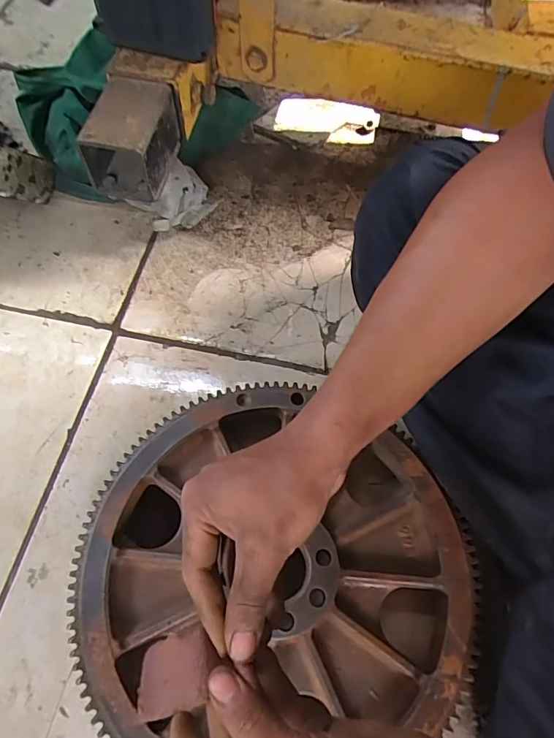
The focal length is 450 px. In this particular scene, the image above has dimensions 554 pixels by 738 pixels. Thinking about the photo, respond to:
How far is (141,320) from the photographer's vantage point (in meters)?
0.508

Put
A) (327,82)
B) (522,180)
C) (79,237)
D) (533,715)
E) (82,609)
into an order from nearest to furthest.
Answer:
(522,180) < (533,715) < (82,609) < (327,82) < (79,237)

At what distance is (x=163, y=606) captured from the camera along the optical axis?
35.3 cm

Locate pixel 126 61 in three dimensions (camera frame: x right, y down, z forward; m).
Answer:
(-0.144, -0.296, 0.436)

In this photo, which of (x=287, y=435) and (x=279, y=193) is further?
(x=279, y=193)

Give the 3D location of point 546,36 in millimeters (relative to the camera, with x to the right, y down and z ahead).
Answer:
(280, -345, 472)

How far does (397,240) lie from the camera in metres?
0.363

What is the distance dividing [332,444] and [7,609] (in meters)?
0.327

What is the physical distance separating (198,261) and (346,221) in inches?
7.69

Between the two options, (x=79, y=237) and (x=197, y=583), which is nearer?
(x=197, y=583)

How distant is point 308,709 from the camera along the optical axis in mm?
267

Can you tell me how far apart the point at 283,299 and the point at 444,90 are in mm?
278

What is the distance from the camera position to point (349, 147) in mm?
648

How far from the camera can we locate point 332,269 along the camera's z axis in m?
0.554

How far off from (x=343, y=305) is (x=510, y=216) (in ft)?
0.903

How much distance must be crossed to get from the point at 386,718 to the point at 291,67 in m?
0.614

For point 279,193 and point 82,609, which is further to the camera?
point 279,193

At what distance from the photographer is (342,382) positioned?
27.5 cm

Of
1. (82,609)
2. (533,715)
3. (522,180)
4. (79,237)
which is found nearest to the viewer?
(522,180)

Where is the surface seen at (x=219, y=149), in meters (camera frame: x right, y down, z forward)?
(-0.073, -0.278, 0.574)

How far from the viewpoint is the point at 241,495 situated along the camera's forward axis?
25.9cm

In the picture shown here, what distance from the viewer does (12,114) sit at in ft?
2.061

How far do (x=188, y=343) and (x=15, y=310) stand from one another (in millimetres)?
199
